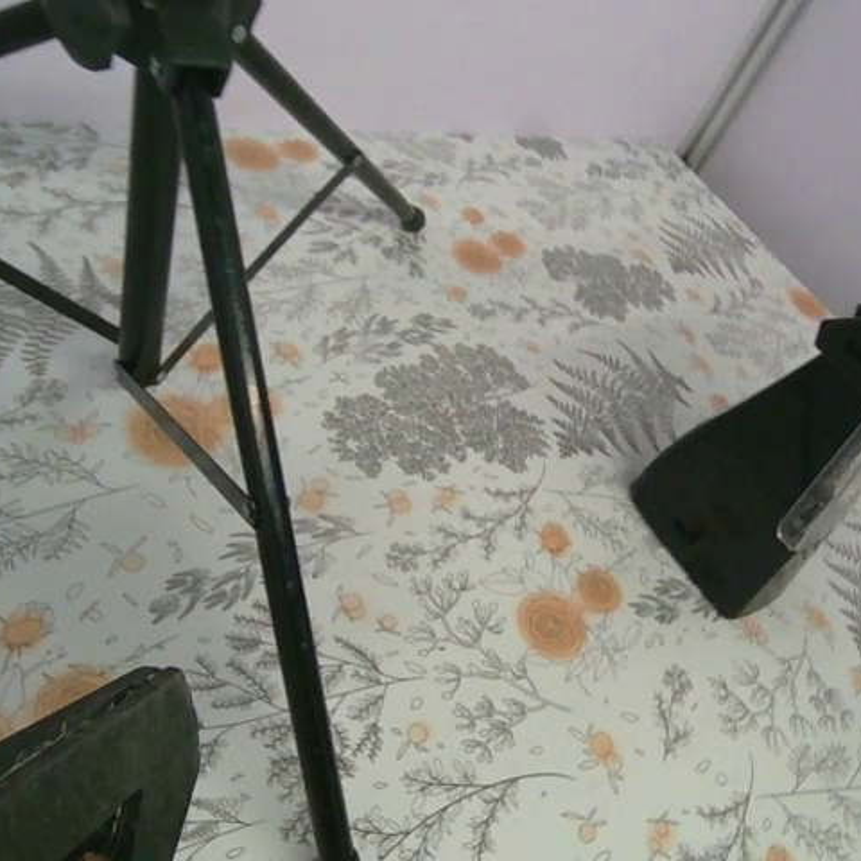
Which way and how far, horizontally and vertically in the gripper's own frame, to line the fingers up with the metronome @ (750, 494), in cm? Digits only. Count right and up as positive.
[11.3, -15.3]

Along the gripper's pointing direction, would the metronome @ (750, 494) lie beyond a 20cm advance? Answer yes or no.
yes

